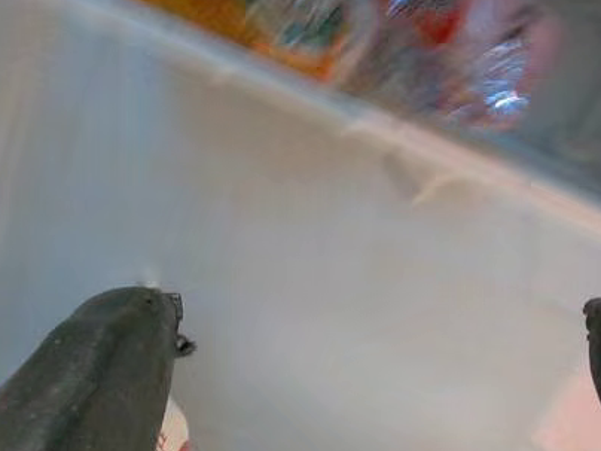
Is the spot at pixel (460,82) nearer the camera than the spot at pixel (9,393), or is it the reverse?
spot at pixel (9,393)
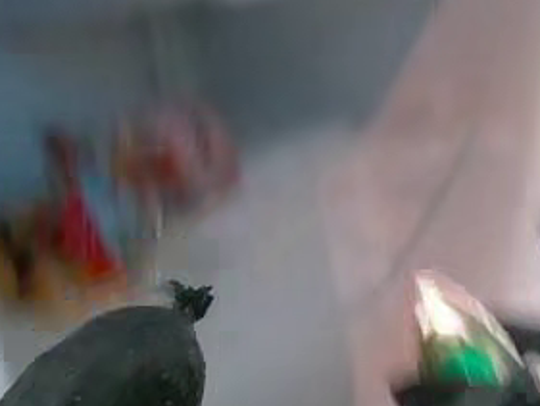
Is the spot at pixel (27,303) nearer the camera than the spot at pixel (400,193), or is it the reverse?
spot at pixel (27,303)
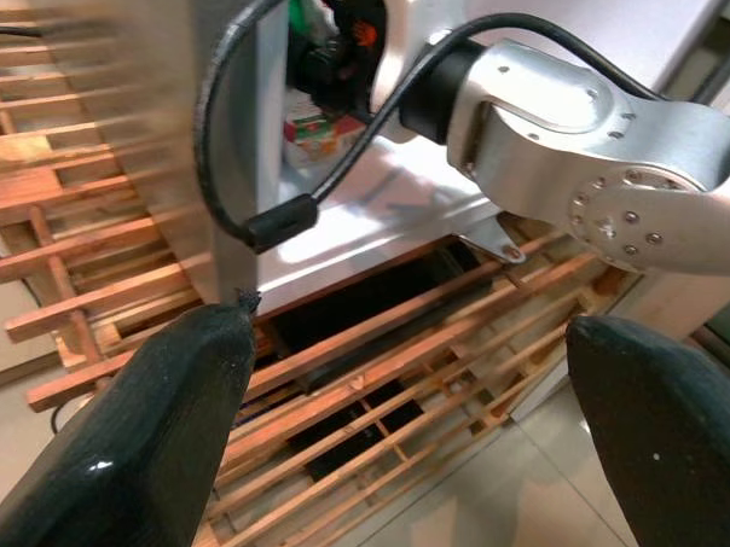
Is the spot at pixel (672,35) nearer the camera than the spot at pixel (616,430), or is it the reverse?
spot at pixel (616,430)
